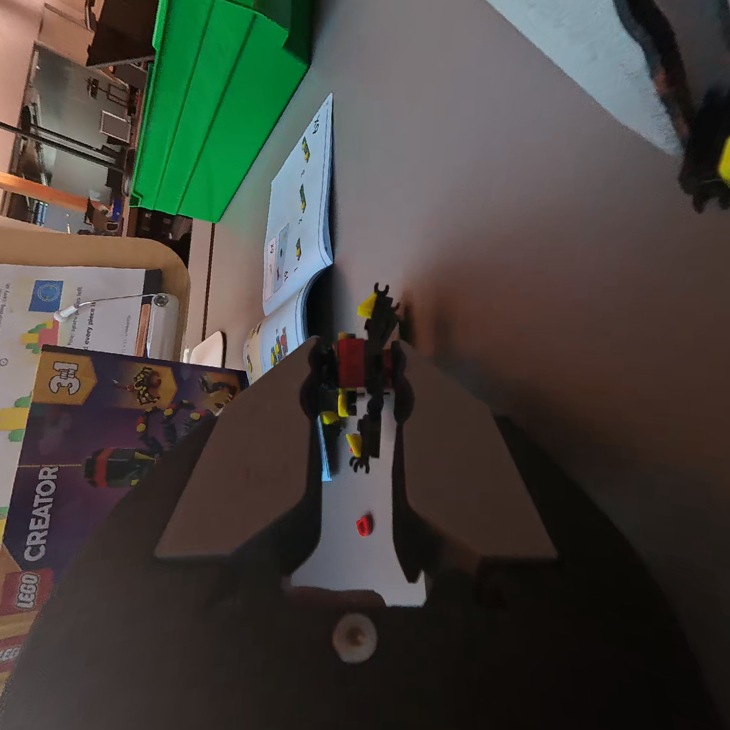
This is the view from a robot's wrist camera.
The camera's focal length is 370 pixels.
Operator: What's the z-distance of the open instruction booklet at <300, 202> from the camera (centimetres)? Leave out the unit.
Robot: 28.1
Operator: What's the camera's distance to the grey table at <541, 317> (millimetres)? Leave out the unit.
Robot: 118
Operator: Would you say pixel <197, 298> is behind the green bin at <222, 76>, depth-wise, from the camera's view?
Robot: Yep
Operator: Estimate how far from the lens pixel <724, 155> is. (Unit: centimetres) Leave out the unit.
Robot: 8.3
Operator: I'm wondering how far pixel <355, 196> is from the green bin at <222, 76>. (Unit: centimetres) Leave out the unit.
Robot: 19.1
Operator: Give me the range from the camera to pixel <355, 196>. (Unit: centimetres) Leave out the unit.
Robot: 22.2
